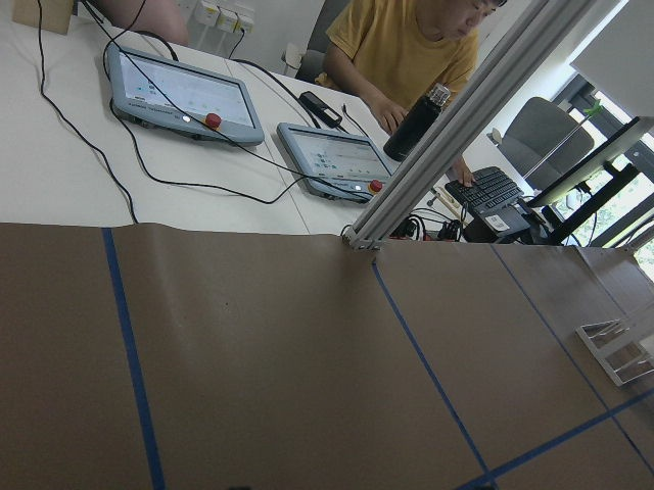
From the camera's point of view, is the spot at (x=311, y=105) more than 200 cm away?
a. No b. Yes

a

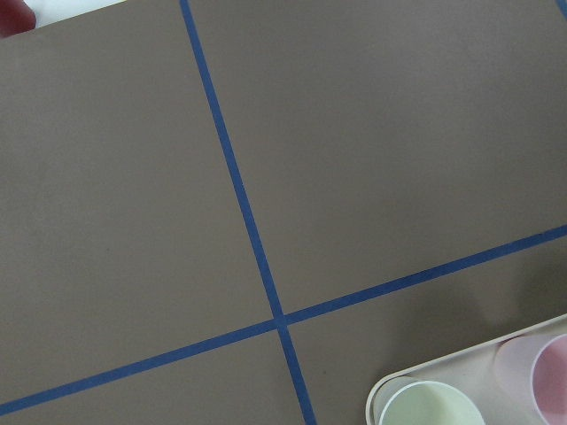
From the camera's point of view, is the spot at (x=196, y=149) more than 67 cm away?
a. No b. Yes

a

